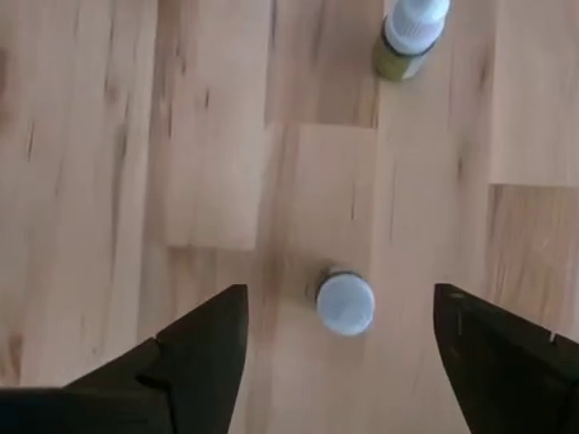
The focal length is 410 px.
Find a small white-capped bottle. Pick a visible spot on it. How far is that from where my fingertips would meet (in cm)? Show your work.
Where the fingertips would meet: at (342, 300), depth ≈ 10.9 cm
Small white-capped bottle: at (346, 302), depth ≈ 12.4 cm
Forward = object depth − fingertip depth = 12.4 − 10.9 = 1.5 cm
Right of the fingertips ≈ 0.3 cm
Down from the fingertips ≈ 0.3 cm
Total distance = √(forward² + right² + down²) = √(1.5² + 0.3² + 0.3²) = 1.6 cm
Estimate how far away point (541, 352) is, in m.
0.067
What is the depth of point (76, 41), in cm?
15.9
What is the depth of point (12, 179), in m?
0.158
